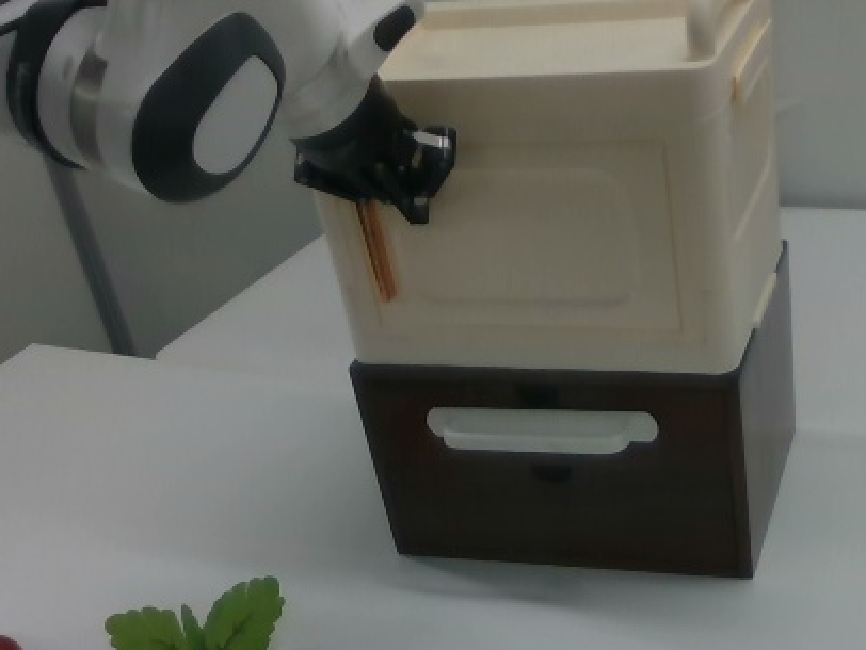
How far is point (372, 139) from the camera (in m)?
0.880
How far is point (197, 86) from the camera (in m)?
0.708
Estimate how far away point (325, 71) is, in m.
0.800
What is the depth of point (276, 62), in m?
0.748
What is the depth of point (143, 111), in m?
0.702
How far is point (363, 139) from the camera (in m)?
0.874
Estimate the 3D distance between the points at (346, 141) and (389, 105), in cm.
4.3
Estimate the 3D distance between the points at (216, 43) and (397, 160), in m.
0.229
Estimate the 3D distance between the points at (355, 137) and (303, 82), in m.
0.073
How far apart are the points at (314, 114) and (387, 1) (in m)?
0.086
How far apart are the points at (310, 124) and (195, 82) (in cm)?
13.0
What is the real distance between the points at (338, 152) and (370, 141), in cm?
2.3
